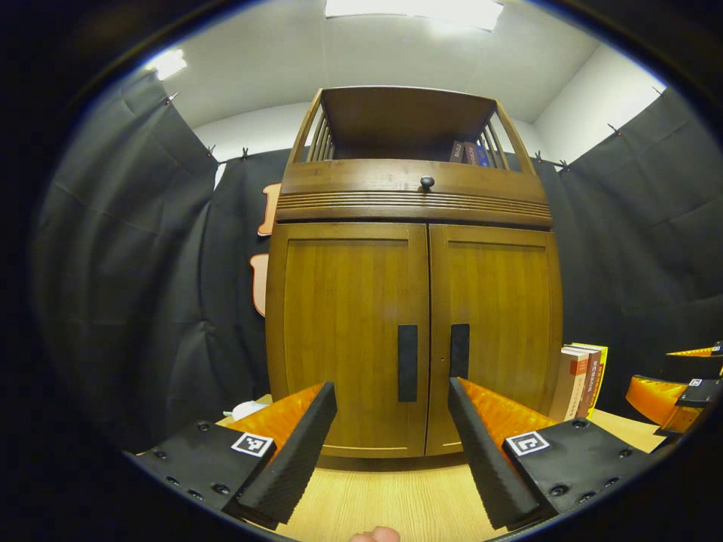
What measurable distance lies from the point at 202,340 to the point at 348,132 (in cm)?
116.9

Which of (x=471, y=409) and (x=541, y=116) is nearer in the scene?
(x=471, y=409)

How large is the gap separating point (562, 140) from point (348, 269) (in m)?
2.135

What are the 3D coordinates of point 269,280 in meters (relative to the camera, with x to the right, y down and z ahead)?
(-0.164, 0.018, 0.405)

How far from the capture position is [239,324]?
1.036 m

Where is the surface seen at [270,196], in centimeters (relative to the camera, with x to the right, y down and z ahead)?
(-45.5, -41.5, 108.0)

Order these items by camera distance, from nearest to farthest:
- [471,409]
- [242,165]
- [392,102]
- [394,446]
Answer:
[471,409] → [394,446] → [392,102] → [242,165]

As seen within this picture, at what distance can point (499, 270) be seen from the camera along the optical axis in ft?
1.276

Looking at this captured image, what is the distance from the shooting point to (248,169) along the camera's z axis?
1.161 metres

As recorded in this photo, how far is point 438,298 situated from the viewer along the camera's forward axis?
0.388 meters

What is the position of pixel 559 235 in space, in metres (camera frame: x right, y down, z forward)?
(0.958, -0.204, 0.878)

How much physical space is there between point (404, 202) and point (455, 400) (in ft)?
1.255

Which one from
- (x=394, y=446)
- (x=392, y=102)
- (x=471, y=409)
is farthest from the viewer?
(x=392, y=102)

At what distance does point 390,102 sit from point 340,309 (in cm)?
76.0

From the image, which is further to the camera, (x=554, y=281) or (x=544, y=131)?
(x=544, y=131)

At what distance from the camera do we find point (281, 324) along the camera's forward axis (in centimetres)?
39.2

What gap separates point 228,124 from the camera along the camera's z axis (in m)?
1.710

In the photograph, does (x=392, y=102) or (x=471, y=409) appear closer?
(x=471, y=409)

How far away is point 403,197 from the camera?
0.425m

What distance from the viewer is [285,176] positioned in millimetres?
457

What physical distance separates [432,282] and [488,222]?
0.587 ft

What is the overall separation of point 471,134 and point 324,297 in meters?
0.849

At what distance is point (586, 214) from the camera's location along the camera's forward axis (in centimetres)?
82.6
